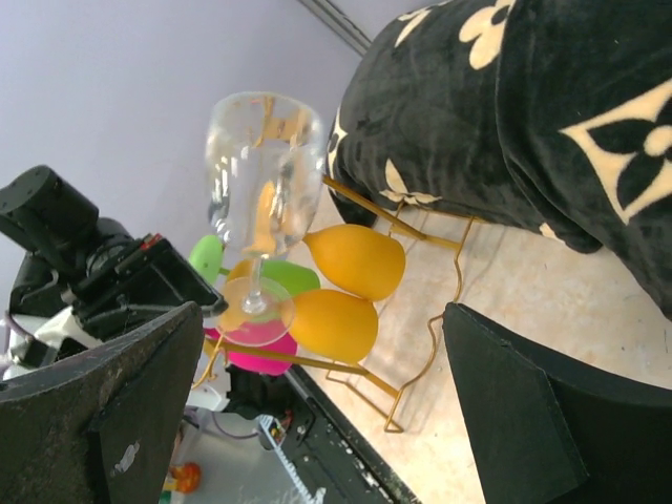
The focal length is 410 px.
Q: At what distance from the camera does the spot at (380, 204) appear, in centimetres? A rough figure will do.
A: 77
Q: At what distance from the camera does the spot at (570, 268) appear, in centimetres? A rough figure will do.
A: 51
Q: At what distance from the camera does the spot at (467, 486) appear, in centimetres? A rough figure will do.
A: 52
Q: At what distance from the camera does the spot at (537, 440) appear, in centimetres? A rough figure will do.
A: 8
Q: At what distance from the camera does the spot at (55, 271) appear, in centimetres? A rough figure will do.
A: 40
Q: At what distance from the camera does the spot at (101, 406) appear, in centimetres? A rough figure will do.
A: 8
